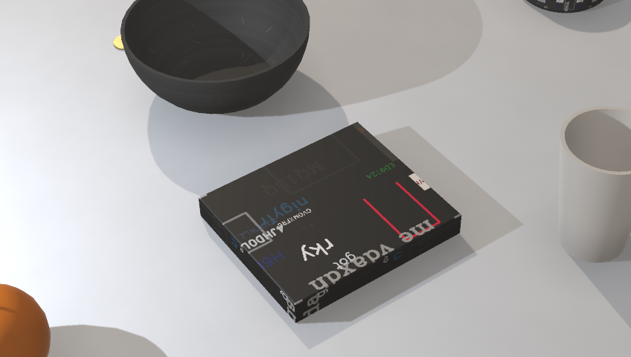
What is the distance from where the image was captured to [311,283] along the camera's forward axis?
2.658 ft

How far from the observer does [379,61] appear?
102.1cm

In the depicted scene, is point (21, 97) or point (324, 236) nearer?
point (324, 236)

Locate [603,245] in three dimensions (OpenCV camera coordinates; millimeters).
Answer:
(204, 48, 832)

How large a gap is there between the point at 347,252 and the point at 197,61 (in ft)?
0.891

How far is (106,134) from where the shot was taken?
0.958 m

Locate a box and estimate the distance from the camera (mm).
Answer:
(328,219), 854 mm

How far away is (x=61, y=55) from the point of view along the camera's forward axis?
3.397 ft

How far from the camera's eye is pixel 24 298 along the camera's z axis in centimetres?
75.5

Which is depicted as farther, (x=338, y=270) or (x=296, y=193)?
(x=296, y=193)

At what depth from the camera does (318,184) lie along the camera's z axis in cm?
88.2

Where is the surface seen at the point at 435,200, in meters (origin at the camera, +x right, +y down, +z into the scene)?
(0.088, 0.016, 0.867)

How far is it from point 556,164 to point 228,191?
10.19 inches

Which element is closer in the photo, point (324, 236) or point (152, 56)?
point (324, 236)

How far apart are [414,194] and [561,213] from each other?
0.108 metres

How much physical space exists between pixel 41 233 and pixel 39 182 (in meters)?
0.056

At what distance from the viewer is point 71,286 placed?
2.755 ft

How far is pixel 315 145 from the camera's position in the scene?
913 millimetres
